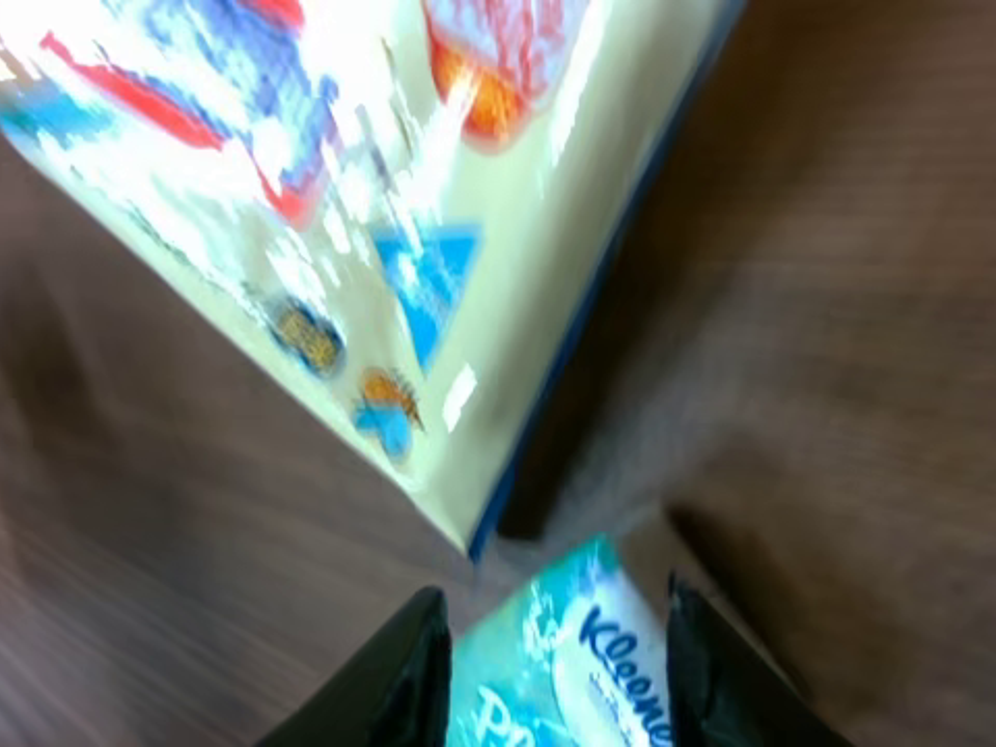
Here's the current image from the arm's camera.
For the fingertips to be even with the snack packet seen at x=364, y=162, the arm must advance 62mm.
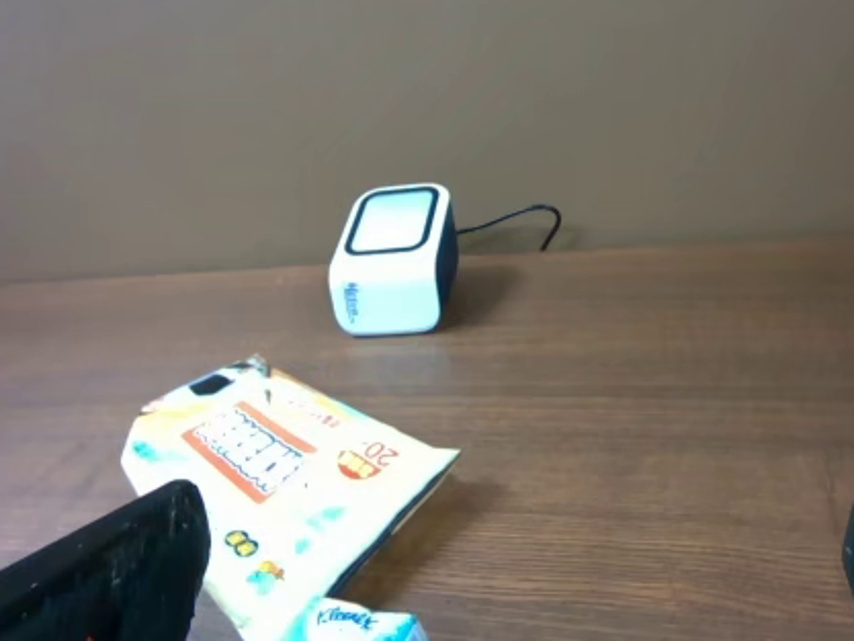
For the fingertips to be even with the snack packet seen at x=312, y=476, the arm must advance 196mm.
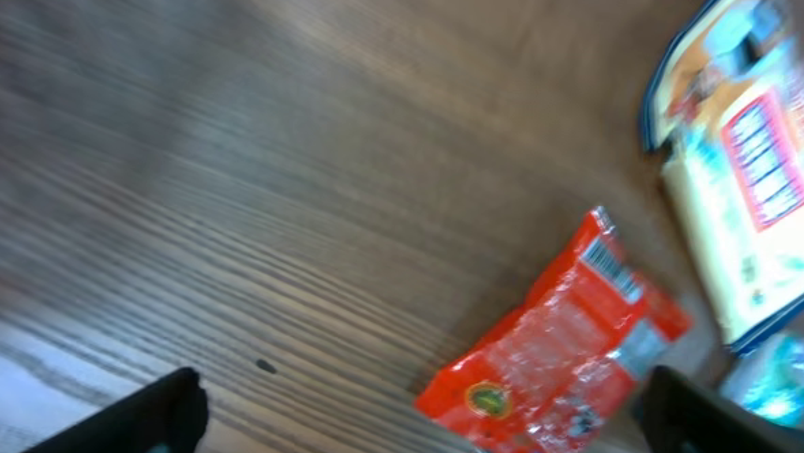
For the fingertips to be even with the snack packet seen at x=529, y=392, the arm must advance 132mm.
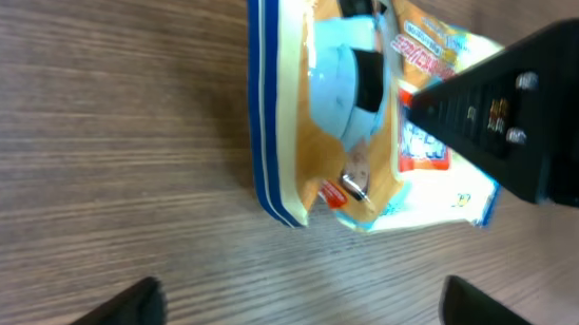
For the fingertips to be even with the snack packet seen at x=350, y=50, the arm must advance 68mm.
